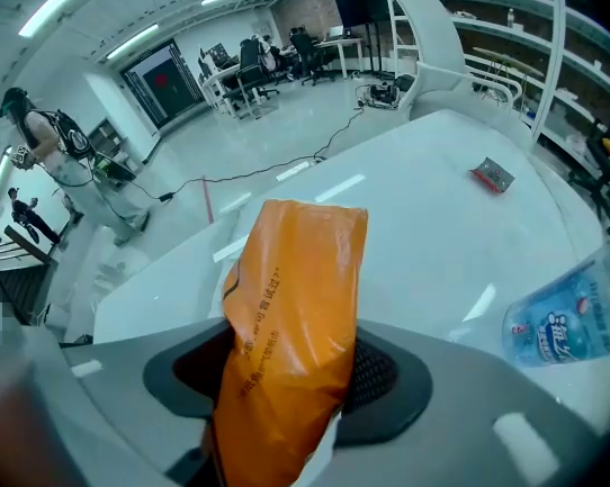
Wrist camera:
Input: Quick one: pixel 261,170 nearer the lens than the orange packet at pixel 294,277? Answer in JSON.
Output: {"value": false}
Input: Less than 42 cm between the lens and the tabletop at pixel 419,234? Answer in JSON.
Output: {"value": true}
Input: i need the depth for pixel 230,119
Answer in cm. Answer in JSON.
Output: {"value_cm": 218.2}
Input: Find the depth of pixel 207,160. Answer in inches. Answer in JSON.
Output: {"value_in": 56.8}
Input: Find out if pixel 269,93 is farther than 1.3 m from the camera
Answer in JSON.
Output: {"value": true}
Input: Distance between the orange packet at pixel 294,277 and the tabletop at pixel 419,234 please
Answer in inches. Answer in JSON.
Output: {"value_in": 6.5}
